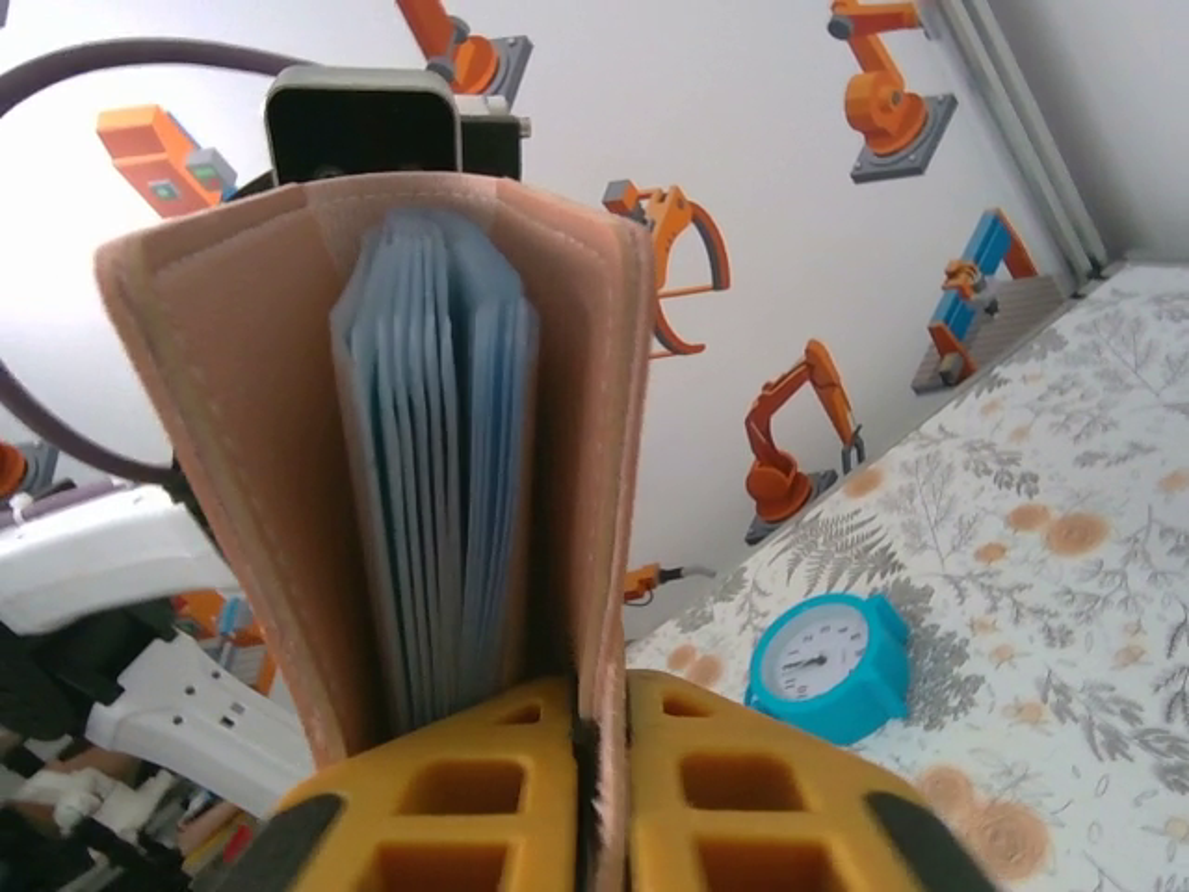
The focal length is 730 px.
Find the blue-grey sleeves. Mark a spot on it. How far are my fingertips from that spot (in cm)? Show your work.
Where the fingertips would meet: at (601, 711), depth ≈ 9.4 cm
Blue-grey sleeves: at (448, 467), depth ≈ 7.5 cm
Forward = object depth - fingertip depth = 7.5 - 9.4 = -1.9 cm
Right of the fingertips ≈ -1.6 cm
Down from the fingertips ≈ -3.2 cm
Distance = sqrt(forward^2 + right^2 + down^2) = sqrt((-1.9)^2 + (-1.6)^2 + (-3.2)^2) = 4.1 cm
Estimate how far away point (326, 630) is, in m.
0.07
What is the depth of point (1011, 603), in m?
0.49
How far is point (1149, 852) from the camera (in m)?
0.34
